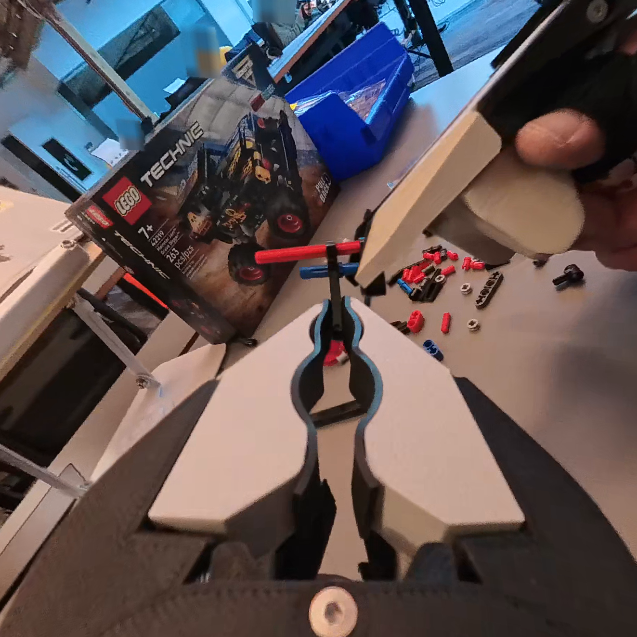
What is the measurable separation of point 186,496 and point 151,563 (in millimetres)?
12

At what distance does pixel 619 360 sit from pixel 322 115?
1.423 ft

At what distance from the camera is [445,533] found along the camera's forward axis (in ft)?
0.194

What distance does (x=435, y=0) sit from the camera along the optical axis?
3.878 meters

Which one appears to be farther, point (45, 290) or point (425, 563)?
point (45, 290)

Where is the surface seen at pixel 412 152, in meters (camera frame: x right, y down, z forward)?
(0.116, -0.199, 0.480)

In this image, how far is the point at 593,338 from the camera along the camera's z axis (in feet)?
0.629

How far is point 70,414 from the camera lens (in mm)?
1313

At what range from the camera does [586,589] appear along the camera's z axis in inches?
1.99

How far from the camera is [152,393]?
1.578 feet

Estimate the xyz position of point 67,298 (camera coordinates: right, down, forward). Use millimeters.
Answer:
(-229, -16, 370)

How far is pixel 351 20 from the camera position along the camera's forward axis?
8.696 feet

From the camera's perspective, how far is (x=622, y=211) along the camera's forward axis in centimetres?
14.7

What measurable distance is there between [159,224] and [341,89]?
17.68 inches

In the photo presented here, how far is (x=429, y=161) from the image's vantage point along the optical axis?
12.8 cm

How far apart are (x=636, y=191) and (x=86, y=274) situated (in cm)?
42.5

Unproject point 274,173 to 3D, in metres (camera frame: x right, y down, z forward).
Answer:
(-0.048, -0.164, 0.461)

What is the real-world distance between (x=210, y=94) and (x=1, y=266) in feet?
0.813
